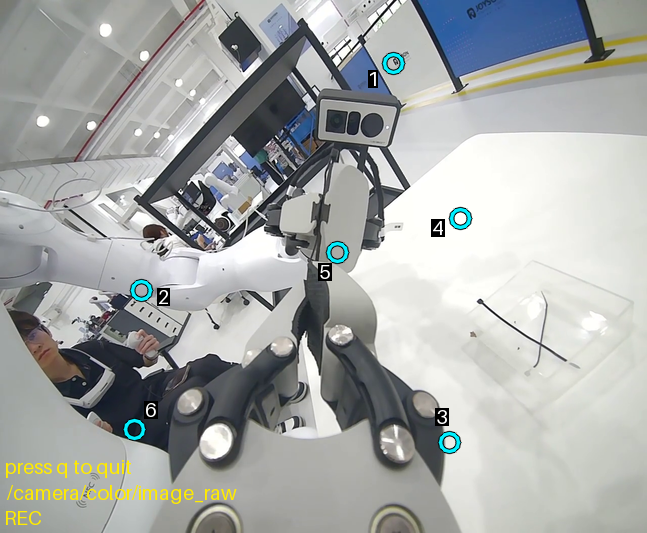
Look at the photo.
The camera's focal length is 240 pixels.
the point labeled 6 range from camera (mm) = 889
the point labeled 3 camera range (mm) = 225
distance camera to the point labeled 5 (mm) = 146
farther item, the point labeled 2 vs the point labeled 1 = point labeled 1
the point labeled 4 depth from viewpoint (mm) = 406
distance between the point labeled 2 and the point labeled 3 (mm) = 448
